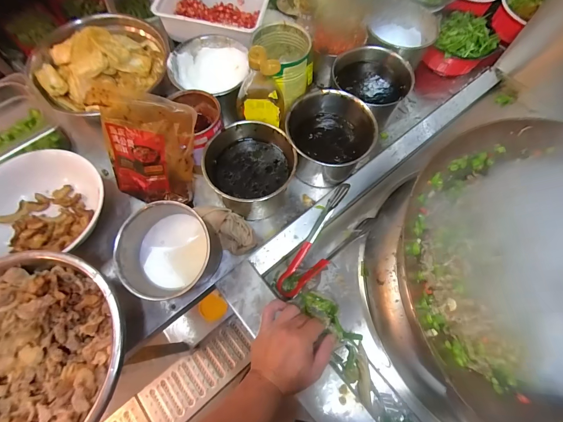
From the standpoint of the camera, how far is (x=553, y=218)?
44.3 cm

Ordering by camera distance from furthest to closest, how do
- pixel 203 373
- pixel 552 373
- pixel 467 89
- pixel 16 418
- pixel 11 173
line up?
pixel 203 373 → pixel 467 89 → pixel 11 173 → pixel 552 373 → pixel 16 418

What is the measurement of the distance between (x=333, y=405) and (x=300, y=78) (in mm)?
513

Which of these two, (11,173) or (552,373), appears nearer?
(552,373)

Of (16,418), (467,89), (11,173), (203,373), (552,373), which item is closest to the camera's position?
(16,418)

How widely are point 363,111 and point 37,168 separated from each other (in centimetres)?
56.7

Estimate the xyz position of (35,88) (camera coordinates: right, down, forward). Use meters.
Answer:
(-0.434, -0.216, 0.505)

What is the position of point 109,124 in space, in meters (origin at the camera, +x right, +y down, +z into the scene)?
(-0.262, -0.132, 0.437)

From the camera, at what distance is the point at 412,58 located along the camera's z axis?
1.981 ft

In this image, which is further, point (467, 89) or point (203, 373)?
point (203, 373)

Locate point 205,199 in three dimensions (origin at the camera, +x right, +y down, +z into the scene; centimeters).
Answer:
(-14.9, -2.3, 56.3)

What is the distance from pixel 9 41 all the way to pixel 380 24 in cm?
147.0

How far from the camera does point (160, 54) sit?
573 mm

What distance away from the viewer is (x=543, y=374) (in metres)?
0.426

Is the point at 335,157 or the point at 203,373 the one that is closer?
the point at 335,157

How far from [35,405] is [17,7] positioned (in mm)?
1554

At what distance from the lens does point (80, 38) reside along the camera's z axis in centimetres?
51.7

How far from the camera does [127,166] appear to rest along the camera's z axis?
489 mm

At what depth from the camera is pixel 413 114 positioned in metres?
0.639

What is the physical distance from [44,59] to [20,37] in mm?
1001

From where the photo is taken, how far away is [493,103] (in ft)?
2.277

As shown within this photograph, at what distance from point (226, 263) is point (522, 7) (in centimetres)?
89.8

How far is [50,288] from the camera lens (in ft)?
1.277
